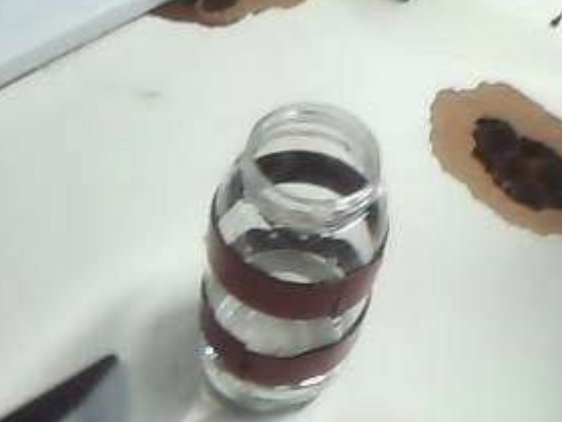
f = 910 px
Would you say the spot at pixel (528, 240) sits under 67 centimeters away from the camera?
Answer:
yep
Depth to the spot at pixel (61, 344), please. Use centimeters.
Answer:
38.4 centimeters
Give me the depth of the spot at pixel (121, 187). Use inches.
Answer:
17.1 inches
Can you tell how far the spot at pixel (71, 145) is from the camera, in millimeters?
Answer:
447 millimeters
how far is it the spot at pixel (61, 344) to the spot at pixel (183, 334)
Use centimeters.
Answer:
4.7 centimeters
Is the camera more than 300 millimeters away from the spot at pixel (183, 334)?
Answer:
yep
